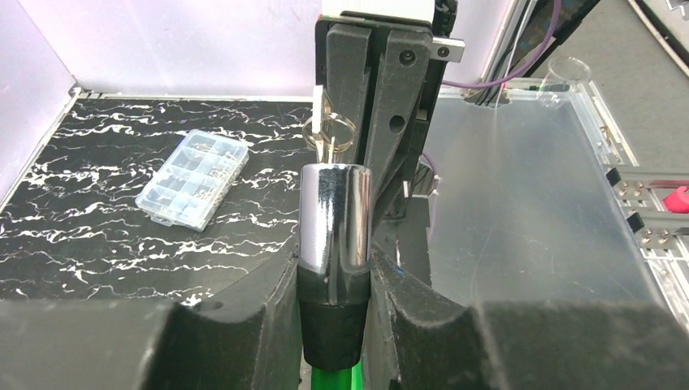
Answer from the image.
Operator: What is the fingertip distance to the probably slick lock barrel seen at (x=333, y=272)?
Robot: around 4.7 centimeters
